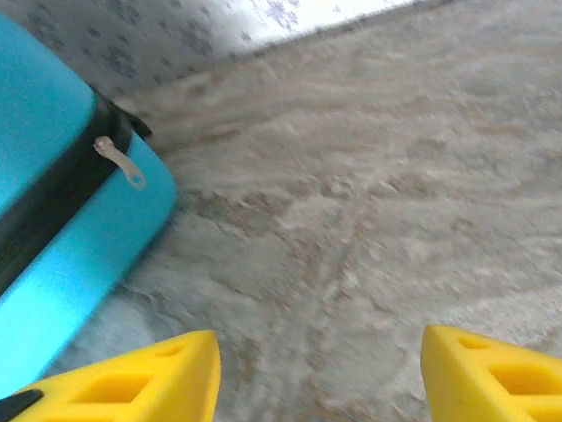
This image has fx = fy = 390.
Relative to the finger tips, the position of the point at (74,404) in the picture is lower.
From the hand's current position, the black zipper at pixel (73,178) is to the left.
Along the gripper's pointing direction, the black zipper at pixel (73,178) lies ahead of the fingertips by 0.178 meters.
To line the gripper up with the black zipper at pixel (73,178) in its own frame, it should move 0.167 meters to the left and 0.029 meters down.
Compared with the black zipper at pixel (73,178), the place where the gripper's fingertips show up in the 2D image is lower.
